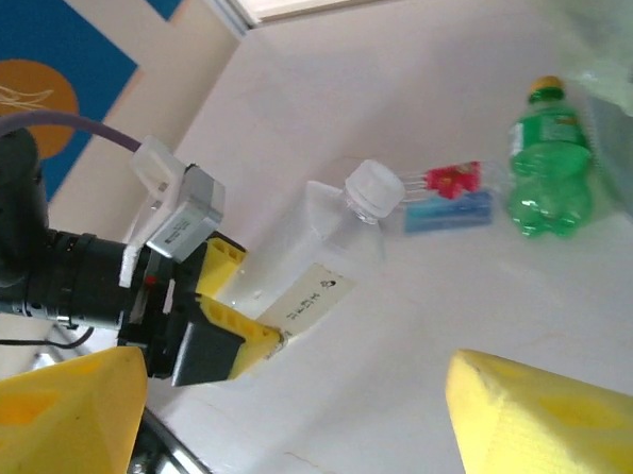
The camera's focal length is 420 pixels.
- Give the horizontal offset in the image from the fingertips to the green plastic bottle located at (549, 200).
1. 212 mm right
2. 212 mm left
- 1. 212 mm right
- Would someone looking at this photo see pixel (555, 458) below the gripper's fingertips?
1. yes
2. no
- 1. yes
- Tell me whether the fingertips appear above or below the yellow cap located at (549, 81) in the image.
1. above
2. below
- 2. below
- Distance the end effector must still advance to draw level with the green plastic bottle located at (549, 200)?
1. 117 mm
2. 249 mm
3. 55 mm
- 2. 249 mm
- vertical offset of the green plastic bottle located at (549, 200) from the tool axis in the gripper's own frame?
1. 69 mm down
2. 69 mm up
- 1. 69 mm down
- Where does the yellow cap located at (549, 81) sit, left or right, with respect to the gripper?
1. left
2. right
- 2. right
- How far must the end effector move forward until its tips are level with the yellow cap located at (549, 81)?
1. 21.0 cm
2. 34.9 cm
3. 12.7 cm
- 2. 34.9 cm
